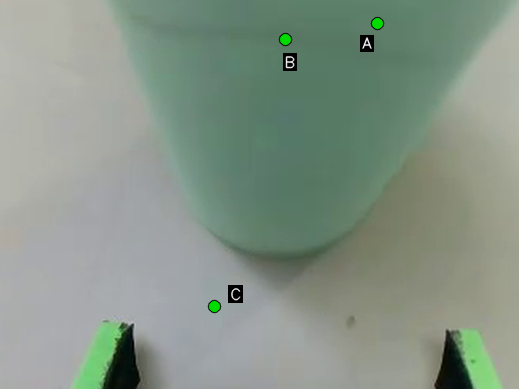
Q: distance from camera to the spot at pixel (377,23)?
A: 0.068 meters
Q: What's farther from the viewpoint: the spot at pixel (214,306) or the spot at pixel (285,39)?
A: the spot at pixel (214,306)
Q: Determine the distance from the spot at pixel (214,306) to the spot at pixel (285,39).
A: 0.116 meters
